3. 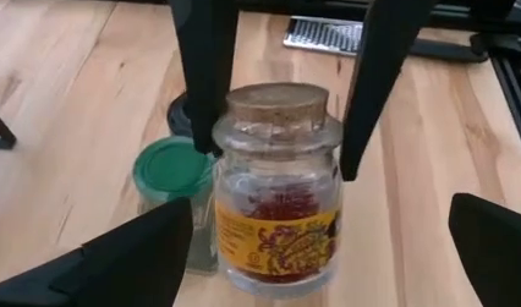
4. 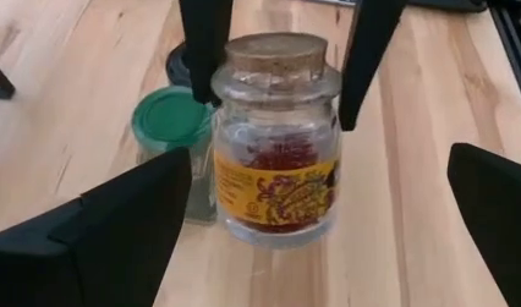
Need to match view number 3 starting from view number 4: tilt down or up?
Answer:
Up
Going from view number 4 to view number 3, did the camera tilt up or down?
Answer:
Up
